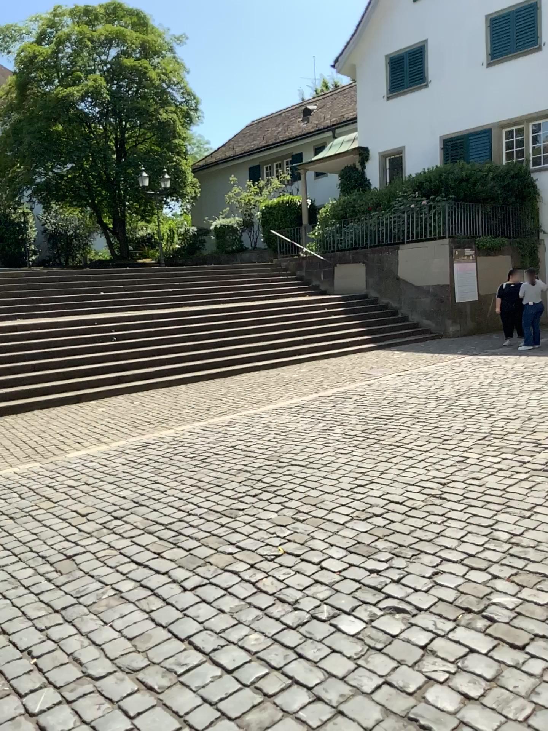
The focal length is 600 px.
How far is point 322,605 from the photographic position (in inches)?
113

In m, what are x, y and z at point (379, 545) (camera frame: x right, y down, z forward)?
(0.61, 1.06, 3.53)

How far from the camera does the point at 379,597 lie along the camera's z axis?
2916mm

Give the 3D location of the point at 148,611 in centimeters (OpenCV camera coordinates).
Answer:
(-62, 121, 294)

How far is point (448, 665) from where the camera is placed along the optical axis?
7.71 feet

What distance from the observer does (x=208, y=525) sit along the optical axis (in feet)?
13.3

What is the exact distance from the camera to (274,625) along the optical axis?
2.73m

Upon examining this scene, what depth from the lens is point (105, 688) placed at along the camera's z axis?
2.39 m

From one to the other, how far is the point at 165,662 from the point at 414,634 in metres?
1.05

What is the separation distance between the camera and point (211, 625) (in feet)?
9.11

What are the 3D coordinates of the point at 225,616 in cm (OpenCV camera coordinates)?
(-23, 119, 284)

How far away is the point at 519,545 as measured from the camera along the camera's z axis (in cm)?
335

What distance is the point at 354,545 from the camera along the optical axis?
3.55 meters

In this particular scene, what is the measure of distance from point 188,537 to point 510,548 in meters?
1.94
